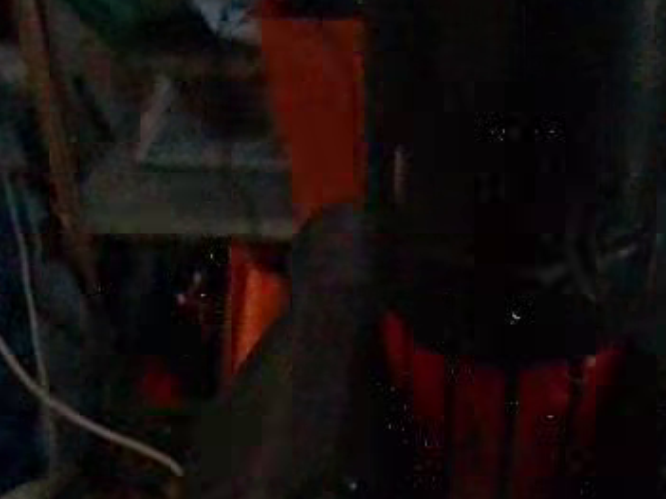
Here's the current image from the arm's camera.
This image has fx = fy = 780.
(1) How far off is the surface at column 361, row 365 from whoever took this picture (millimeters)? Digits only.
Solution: 66
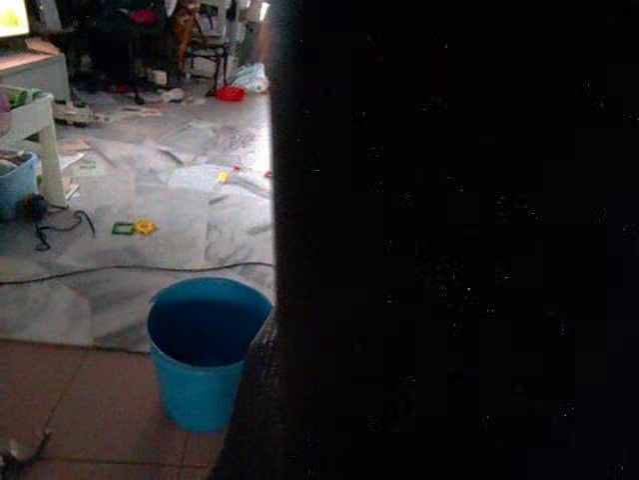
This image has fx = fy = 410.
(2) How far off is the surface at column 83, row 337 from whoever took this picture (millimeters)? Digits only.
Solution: 1019
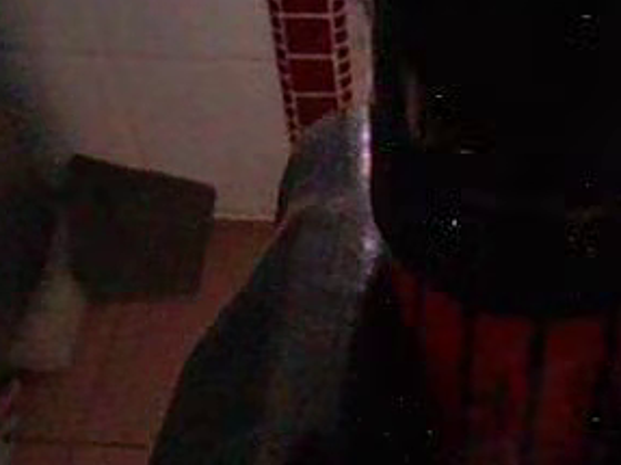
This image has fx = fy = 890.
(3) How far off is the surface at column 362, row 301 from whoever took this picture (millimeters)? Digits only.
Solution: 65
